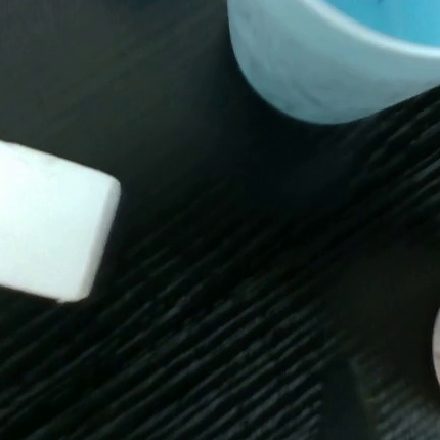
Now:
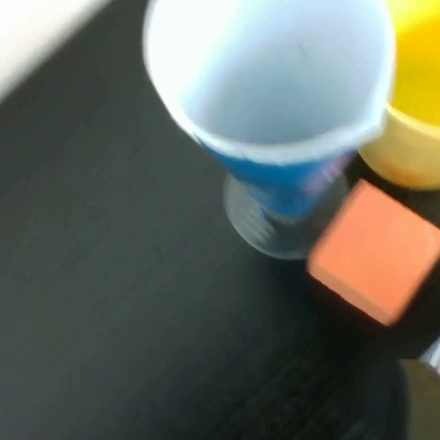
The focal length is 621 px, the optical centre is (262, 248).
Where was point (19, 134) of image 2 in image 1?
out of view
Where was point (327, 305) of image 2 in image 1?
out of view
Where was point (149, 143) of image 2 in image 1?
out of view
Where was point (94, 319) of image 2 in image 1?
out of view
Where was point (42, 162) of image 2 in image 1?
out of view
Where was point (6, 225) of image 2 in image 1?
out of view
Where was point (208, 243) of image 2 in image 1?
out of view
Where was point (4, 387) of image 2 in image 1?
out of view
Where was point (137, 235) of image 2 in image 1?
out of view
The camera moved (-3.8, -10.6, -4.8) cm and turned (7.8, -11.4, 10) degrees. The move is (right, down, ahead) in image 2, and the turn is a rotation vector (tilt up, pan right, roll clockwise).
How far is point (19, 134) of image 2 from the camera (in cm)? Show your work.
Same point in image 1: out of view, so can't triangulate
Depth ≈ 31.1 cm
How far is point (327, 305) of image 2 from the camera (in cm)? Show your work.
Same point in image 1: out of view, so can't triangulate
Depth ≈ 27.7 cm
